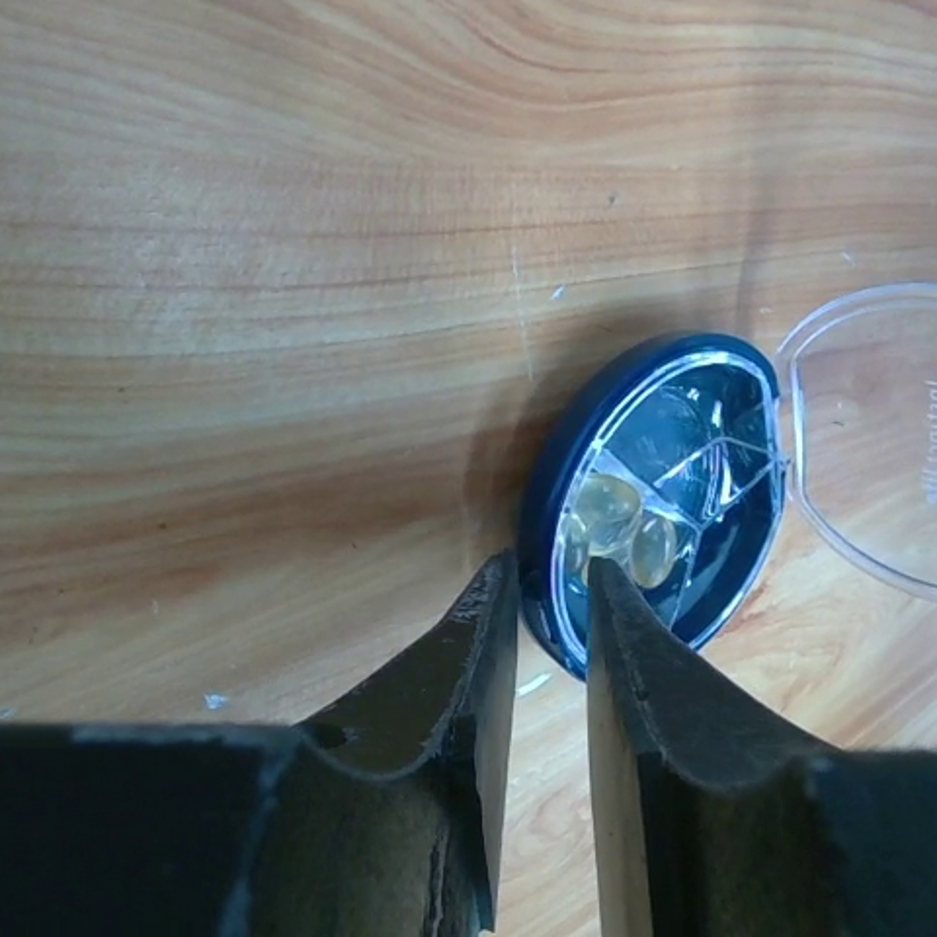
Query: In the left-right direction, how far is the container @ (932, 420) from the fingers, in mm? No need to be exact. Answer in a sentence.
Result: The side-to-side move that centers the gripper on the container @ (932, 420) is 121 millimetres to the right.
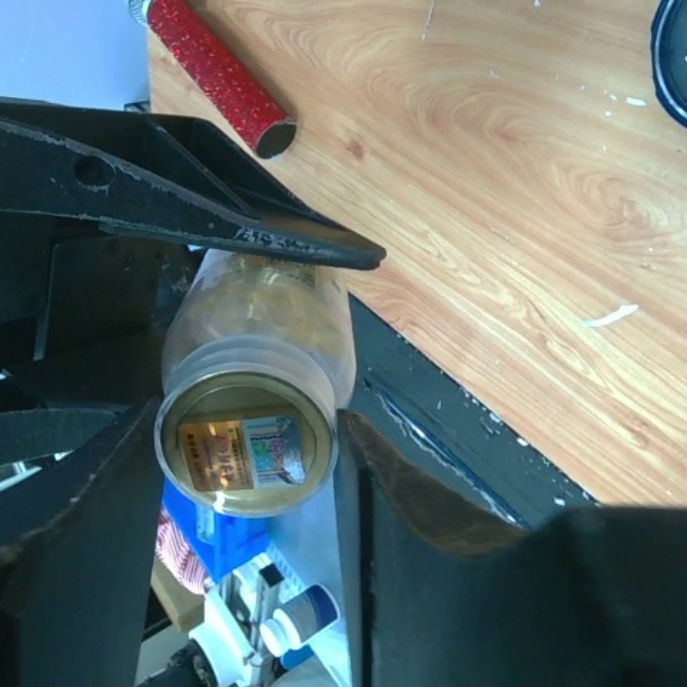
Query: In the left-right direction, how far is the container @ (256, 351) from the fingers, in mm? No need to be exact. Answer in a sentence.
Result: The side-to-side move that centers the gripper on the container @ (256, 351) is 2 millimetres to the right.
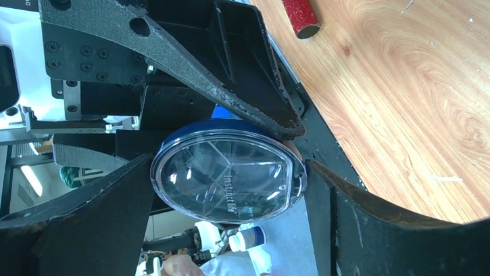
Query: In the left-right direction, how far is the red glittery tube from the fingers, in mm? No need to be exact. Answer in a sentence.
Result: The side-to-side move that centers the gripper on the red glittery tube is 104 millimetres to the right.
